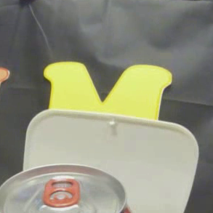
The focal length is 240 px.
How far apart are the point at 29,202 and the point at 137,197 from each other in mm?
183

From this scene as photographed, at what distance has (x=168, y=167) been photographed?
9.25 inches

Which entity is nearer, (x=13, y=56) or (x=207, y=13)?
(x=207, y=13)

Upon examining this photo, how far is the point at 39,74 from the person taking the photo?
68.1 centimetres

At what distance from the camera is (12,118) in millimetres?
666

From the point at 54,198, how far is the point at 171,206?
0.626ft

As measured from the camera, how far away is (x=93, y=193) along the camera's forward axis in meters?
0.093

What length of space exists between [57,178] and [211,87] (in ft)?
1.840

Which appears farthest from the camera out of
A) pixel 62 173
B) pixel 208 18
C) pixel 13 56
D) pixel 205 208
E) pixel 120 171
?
pixel 13 56

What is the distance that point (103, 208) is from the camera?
0.084 m

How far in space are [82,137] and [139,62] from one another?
43.2 cm

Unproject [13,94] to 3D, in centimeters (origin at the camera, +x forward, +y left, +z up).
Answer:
(68.4, 28.8, 5.1)

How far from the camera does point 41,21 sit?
72.6 centimetres

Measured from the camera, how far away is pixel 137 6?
679 mm

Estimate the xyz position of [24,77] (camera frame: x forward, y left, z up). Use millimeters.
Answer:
(693, 253, 110)

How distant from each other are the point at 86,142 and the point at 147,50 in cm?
46.6

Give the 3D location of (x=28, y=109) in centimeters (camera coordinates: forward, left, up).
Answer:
(66.2, 23.0, -0.6)

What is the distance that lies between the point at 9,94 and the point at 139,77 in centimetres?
39.9

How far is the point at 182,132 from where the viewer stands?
23.6 centimetres

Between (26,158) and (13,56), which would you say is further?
(13,56)

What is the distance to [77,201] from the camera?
0.283 feet

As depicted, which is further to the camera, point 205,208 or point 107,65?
point 107,65

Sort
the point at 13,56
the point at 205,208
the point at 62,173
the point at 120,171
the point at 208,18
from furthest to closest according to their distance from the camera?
the point at 13,56 → the point at 208,18 → the point at 205,208 → the point at 120,171 → the point at 62,173
